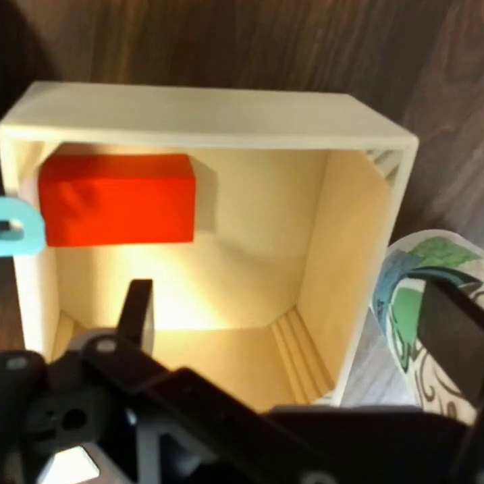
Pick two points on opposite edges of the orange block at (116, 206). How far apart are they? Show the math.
Actual size ≈ 3.6 cm
Edges: (116, 155), (117, 244)
Size in the image = √((117 − 116)² + (244 − 155)²) = 89 px
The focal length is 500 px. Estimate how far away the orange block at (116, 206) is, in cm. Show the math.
Depth = focal length × actual size / size in the image = 500 × 3.6 / 89 = 20.2 cm
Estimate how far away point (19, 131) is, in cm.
14.2
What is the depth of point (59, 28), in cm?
18.7
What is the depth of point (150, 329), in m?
0.142
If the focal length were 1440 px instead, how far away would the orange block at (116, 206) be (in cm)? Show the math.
Depth = focal length × actual size / size in the image = 1440 × 3.6 / 89 = 58.2 cm
